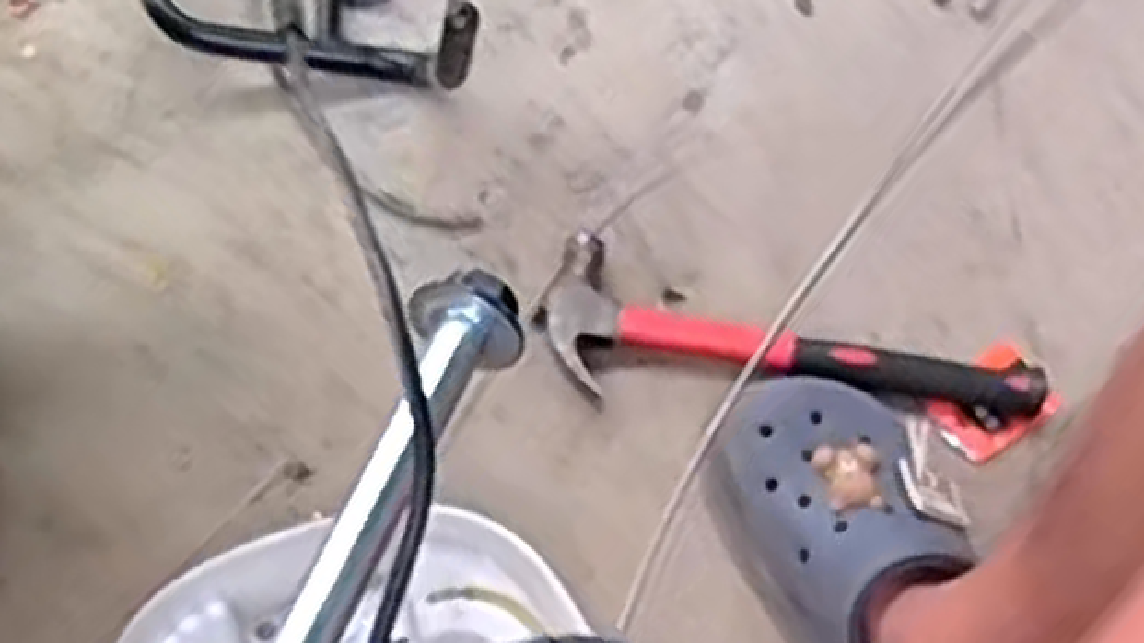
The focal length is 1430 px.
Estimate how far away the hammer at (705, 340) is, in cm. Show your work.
Opposite edges: (556, 271), (1035, 416)
Actual size parallel to the image plane ≈ 28.1 cm
Size in the image = sqrt((1035 - 556)^2 + (416 - 271)^2) = 500 px
Distance from the camera = focal length * actual size / size in the image = 1430 * 28.1 / 500 = 80.4 cm
